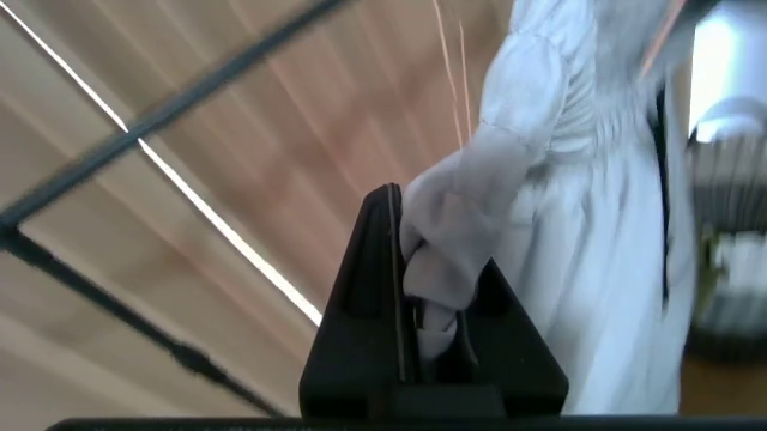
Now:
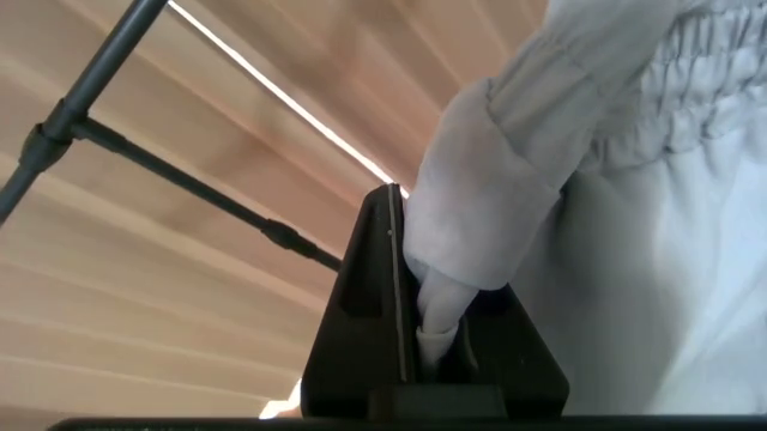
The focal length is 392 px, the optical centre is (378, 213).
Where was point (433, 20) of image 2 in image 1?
[358, 171]
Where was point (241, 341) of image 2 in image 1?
out of view
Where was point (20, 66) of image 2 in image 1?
out of view
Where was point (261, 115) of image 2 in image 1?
[189, 233]
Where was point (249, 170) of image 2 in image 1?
[164, 285]
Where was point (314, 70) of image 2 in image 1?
[248, 198]
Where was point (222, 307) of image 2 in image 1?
out of view
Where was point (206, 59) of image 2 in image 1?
[145, 178]
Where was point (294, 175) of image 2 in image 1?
[210, 292]
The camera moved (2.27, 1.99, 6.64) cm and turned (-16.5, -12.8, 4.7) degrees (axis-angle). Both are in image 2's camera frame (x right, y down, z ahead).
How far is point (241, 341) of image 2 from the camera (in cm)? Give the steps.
Same point in image 1: out of view, so can't triangulate
Depth by eye ≈ 114.5 cm
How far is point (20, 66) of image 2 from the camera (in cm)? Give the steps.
Same point in image 1: out of view, so can't triangulate
Depth by eye ≈ 55.7 cm
